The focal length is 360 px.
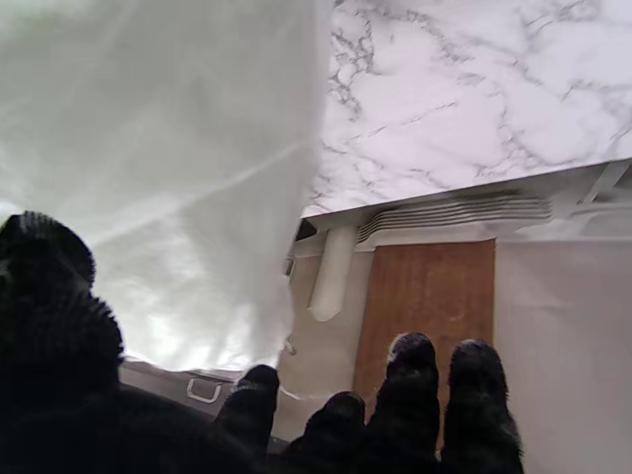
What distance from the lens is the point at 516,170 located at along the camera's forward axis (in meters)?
0.411

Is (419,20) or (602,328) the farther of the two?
(602,328)

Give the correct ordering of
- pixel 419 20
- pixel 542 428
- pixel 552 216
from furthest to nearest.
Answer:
pixel 552 216 → pixel 542 428 → pixel 419 20

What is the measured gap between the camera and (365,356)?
46.8cm

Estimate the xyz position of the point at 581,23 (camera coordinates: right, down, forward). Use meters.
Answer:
(0.178, -0.143, 0.253)

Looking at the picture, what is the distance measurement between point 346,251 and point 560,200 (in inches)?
10.83

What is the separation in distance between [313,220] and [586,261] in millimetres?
371

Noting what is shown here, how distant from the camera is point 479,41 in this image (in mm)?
275

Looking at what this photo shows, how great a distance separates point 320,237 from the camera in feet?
2.003

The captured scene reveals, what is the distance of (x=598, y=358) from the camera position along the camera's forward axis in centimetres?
35.1

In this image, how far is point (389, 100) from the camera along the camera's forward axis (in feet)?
1.121

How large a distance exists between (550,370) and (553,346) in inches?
0.94

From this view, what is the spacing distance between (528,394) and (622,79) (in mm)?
290

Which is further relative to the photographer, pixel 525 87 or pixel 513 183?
pixel 513 183

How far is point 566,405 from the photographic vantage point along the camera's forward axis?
0.348 meters

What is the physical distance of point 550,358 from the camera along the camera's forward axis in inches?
14.53

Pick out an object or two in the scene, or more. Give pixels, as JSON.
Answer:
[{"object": "white pillow", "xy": [103, 165]}]

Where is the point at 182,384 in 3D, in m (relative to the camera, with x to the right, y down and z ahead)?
(-0.246, 0.272, 0.641)
